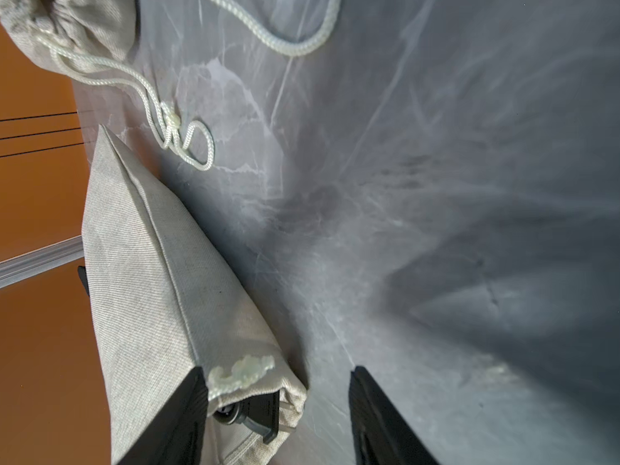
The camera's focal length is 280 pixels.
Moving straight along its axis, the tool tip reaches the level of the hair dryer at pixel (x=254, y=416) after 4cm.
The hair dryer at pixel (x=254, y=416) is positioned to the gripper's left.
To aim directly at the hair dryer at pixel (x=254, y=416), the end effector must shift, in its own camera frame, down.
